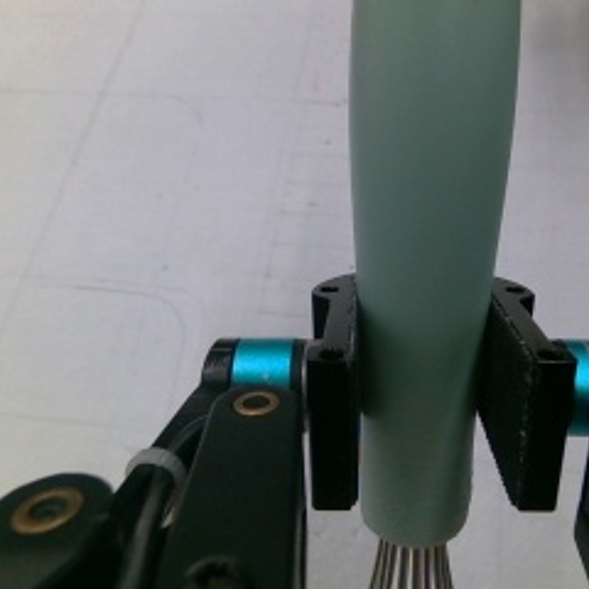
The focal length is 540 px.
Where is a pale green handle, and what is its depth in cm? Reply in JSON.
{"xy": [433, 45], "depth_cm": 7.4}
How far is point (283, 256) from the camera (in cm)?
27.8
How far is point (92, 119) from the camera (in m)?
0.33
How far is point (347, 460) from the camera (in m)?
0.08
